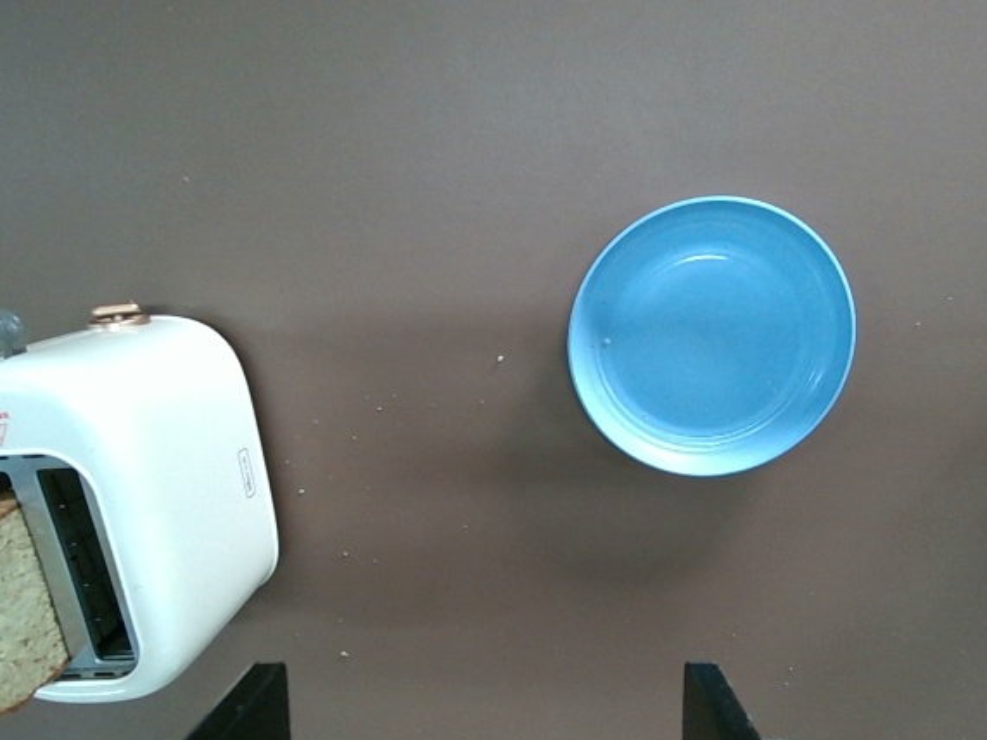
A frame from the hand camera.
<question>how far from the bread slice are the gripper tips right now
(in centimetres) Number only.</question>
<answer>36.0</answer>
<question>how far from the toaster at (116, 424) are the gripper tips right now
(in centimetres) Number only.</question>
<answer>30.9</answer>
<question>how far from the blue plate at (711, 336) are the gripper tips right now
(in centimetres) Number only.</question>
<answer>37.1</answer>
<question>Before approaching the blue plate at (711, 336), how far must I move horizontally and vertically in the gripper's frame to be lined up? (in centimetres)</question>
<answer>14.0 right / 9.6 up</answer>
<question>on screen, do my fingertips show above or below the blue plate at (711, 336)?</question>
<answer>below</answer>
